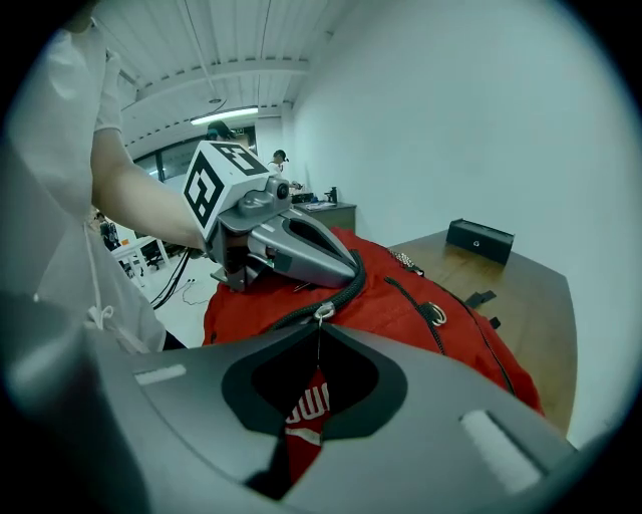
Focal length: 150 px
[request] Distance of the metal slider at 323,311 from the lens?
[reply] 12.8 centimeters from the camera.
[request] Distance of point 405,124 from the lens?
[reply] 68.4 centimeters from the camera.
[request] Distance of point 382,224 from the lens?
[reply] 116.0 centimeters from the camera.
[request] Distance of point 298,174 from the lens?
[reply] 299.8 centimeters from the camera.
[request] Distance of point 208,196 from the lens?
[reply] 10.7 centimeters from the camera.
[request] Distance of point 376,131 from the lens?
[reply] 90.5 centimeters from the camera.
